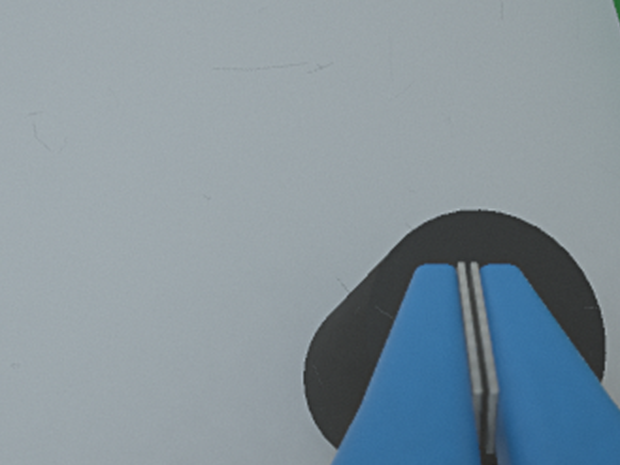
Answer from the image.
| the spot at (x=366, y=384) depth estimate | 0.15 m |
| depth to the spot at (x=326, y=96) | 0.24 m |
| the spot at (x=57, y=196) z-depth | 0.22 m |
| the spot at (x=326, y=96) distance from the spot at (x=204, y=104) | 0.04 m |
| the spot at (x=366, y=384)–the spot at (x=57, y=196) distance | 0.11 m |
